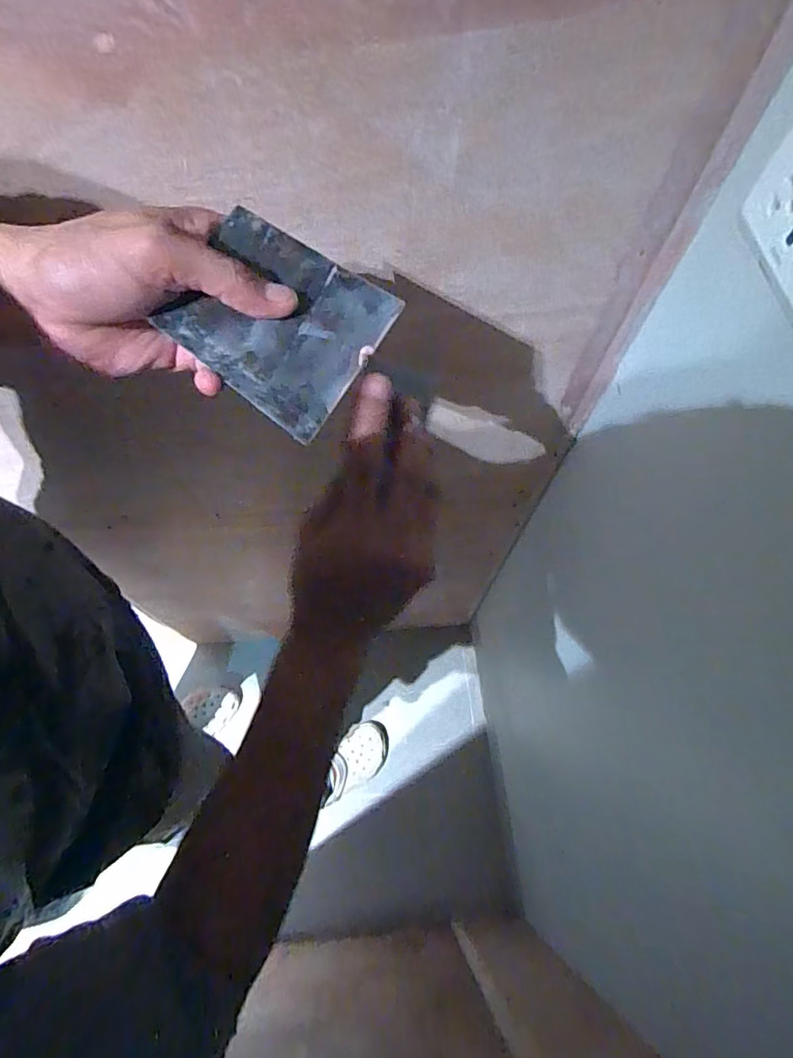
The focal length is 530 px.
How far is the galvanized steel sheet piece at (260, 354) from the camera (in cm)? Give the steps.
Edge pixels: (208, 238), (373, 353)
Actual size ~ 10.5 cm
Size in the image = sqrt((373 - 208)**2 + (353 - 238)**2) = 201 px
Depth = focal length * actual size / size in the image = 530 * 10.5 / 201 = 27.7 cm
